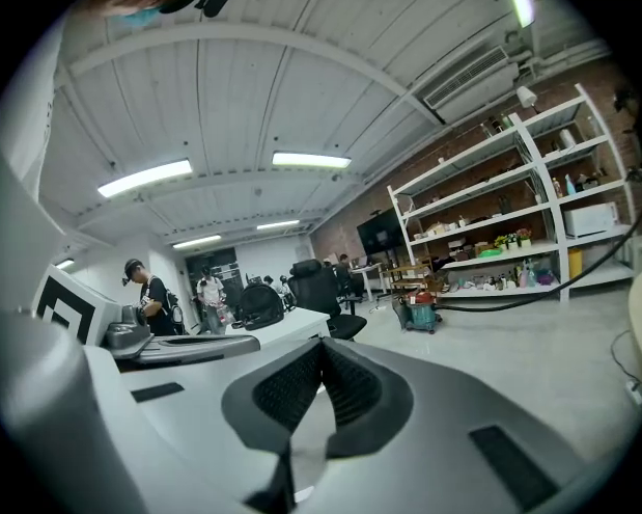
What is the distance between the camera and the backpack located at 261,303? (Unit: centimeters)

99.0

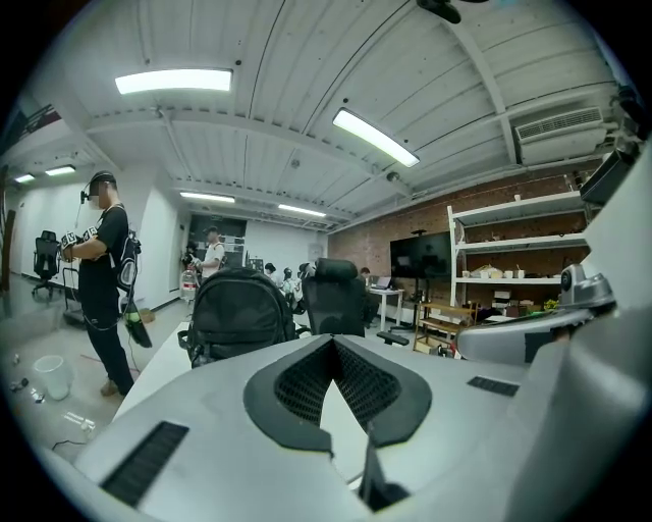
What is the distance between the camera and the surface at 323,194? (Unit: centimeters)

351.2

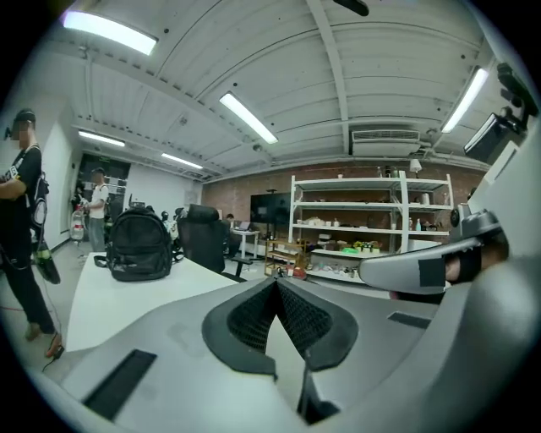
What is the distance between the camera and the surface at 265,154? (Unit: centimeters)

319.6

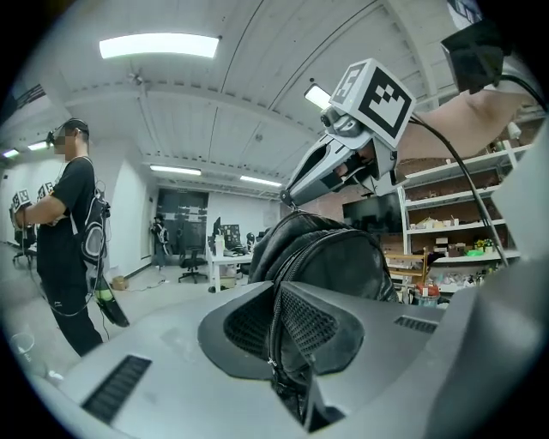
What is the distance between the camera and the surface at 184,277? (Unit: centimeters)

239.3

